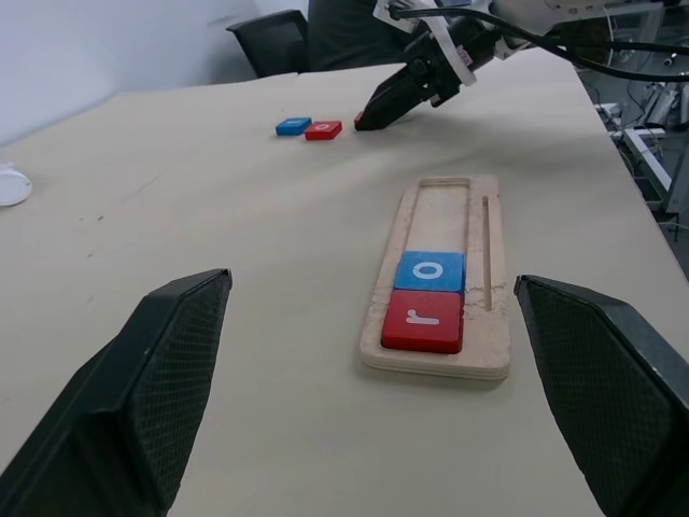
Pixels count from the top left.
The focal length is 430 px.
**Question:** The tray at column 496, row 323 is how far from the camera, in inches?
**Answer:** ~6.9 inches

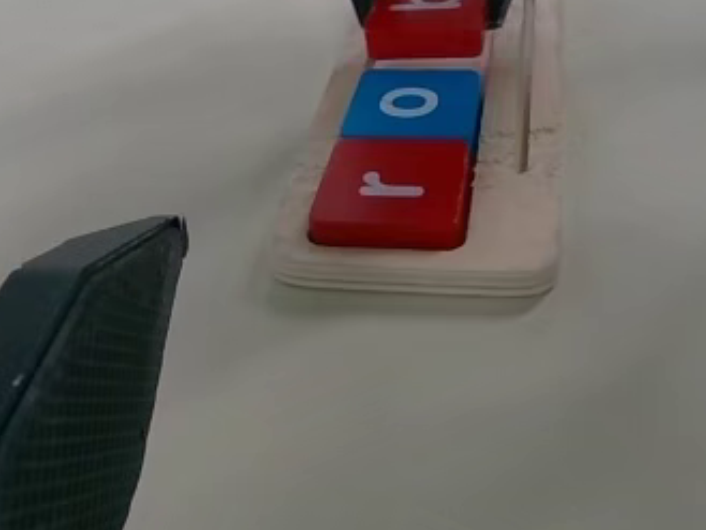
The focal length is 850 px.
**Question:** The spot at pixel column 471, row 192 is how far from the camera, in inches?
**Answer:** ~7.3 inches

